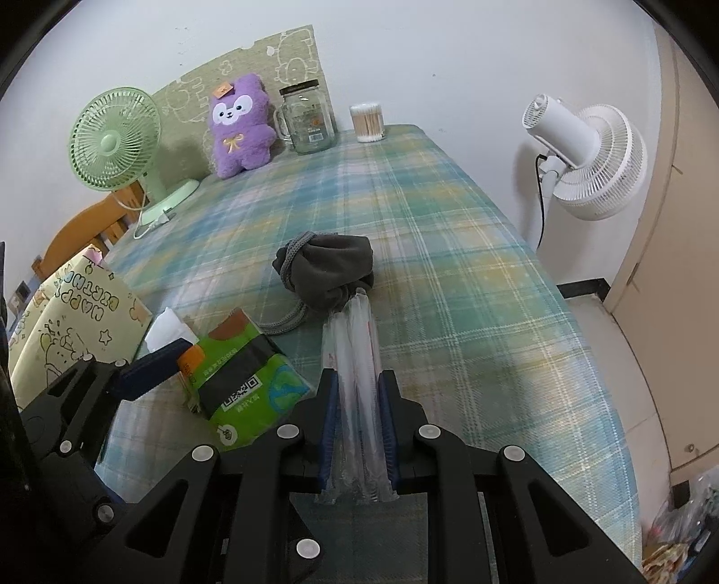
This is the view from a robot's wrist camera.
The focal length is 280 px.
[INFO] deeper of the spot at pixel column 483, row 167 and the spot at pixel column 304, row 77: the spot at pixel column 483, row 167
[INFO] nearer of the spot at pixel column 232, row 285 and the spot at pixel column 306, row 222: the spot at pixel column 232, row 285
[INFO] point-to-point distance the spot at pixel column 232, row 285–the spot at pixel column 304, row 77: 50.3 cm
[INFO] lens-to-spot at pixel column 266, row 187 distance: 36.9 cm
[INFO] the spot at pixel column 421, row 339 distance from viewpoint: 14.9 cm
